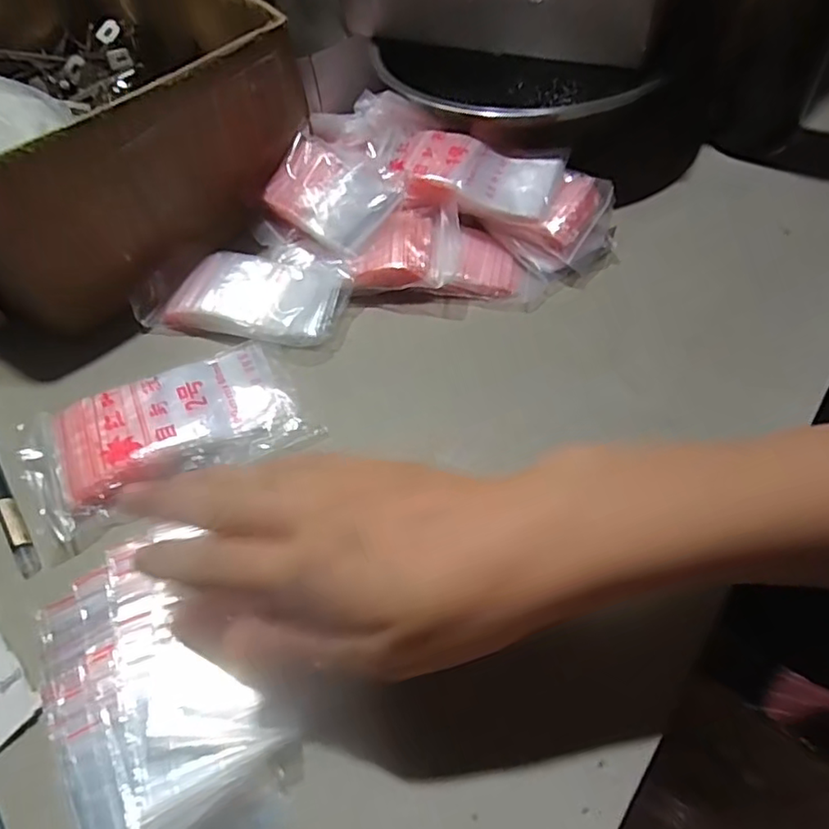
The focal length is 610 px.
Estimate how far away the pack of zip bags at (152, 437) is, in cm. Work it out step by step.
Edge pixels: (36, 510), (289, 388)
True span: about 15.8 cm
Span in pixels = sqrt((289 - 36)^2 + (510 - 388)^2) = 281 px
Depth = focal length * true span / span in pixels = 610 * 15.8 / 281 = 34.3 cm
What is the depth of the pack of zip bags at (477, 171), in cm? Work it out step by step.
Edge pixels: (394, 158), (552, 197)
True span: about 11.2 cm
Span in pixels = sqrt((552 - 394)^2 + (197 - 158)^2) = 163 px
Depth = focal length * true span / span in pixels = 610 * 11.2 / 163 = 41.9 cm
